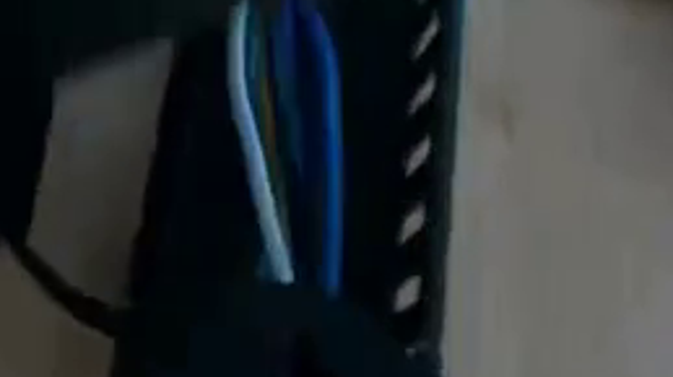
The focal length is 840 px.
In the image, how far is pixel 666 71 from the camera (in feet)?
0.74

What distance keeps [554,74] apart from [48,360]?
0.14m

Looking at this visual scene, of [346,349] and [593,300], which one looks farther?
[593,300]

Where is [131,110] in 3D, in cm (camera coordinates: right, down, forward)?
(-4.7, -1.8, 18.7)

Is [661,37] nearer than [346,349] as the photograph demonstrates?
No

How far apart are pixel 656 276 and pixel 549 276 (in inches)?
1.01

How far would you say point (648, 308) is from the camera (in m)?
0.20

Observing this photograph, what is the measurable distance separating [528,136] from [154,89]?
0.09m

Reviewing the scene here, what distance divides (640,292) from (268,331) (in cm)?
13.7

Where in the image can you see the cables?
(292, 131)

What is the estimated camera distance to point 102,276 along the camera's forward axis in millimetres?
173

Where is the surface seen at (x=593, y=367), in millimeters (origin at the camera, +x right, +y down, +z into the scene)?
(54, 39, 194)

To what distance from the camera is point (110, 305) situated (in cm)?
16.9

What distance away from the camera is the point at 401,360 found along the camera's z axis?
3.32 inches

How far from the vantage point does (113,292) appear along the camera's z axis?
17.2cm

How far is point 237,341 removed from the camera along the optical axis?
0.09m

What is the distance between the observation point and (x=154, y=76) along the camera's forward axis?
0.19 metres
